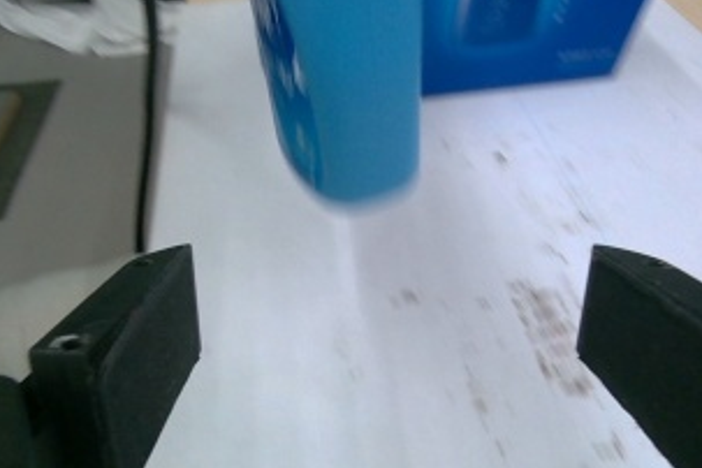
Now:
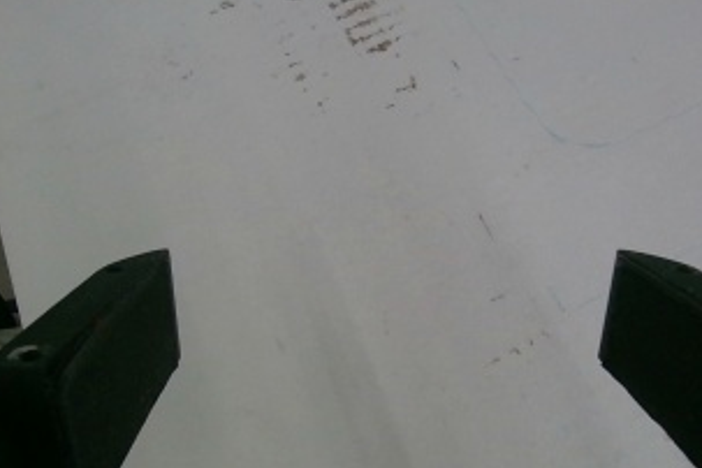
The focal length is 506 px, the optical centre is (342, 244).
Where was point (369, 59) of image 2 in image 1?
[564, 400]
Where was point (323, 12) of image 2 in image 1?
[513, 328]
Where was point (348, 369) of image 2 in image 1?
out of view
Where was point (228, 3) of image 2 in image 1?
[411, 295]
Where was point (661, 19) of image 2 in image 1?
out of view
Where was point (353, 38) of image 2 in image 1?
[546, 368]
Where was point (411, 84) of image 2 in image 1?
[615, 448]
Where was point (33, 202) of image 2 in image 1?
out of view
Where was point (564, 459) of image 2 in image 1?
out of view
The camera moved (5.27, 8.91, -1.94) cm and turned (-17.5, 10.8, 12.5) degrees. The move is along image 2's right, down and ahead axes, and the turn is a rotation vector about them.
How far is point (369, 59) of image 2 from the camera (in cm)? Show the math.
Same point in image 1: (564, 400)
Lens distortion: small
With the camera's turn undone = (564, 400) rotated by (17.5, -10.8, -12.5) degrees = (462, 200)
Shift in y = 200 - 59 = 141 px
Pixels from centre = 200 - 244 = -44 px
Depth = (focal length * move down - pixels from centre * move ahead) / shift = (506 * 8.91 - (-44) * (-1.94)) / 141 = (4508.46 - 85.36) / 141 = 4423.1 / 141 = 31.4 cm
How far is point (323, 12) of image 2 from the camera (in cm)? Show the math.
Same point in image 1: (513, 328)
Lens distortion: small
With the camera's turn undone = (513, 328) rotated by (17.5, -10.8, -12.5) degrees = (410, 145)
Shift in y = 145 - 12 = 133 px
Pixels from centre = 145 - 244 = -99 px
Depth = (focal length * move down - pixels from centre * move ahead) / shift = (506 * 8.91 - (-99) * (-1.94)) / 133 = (4508.46 - 192.06) / 133 = 4316.4 / 133 = 32.5 cm
